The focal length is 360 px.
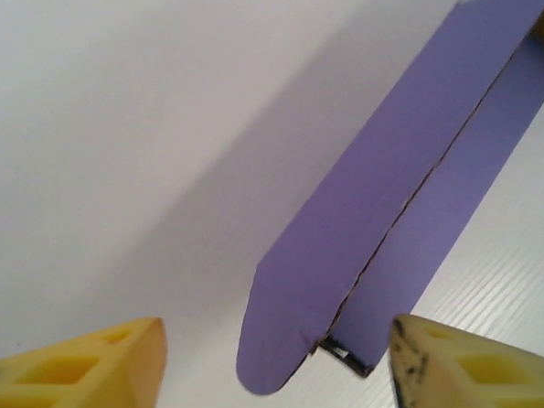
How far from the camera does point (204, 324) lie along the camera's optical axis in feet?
0.696

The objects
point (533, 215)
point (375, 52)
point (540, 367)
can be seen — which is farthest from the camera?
point (375, 52)

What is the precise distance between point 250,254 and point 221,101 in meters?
0.106

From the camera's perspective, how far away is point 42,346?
20.7 cm

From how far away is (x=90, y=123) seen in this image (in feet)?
0.782

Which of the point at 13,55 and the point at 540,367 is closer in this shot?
the point at 540,367

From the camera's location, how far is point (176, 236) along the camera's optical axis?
223 millimetres

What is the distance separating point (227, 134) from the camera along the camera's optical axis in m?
0.240

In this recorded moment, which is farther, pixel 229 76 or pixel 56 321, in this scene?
pixel 229 76

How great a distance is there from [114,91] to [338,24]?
168mm

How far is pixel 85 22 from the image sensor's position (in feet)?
0.840

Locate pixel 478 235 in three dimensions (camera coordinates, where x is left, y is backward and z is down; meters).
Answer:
(-0.133, -0.229, 0.020)

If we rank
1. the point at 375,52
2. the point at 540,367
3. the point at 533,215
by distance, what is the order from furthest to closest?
the point at 375,52
the point at 533,215
the point at 540,367

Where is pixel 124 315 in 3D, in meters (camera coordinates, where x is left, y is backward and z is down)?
(0.087, -0.212, 0.066)

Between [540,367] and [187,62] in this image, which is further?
[187,62]

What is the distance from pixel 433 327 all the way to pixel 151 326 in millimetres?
66

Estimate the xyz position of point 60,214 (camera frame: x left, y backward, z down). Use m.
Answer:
(0.133, -0.224, 0.007)

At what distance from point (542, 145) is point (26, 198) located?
34.5 cm

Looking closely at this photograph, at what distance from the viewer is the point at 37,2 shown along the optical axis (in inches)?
10.18

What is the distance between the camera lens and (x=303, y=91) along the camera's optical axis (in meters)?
0.248

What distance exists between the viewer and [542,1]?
122 mm

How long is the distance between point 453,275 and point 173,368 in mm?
178
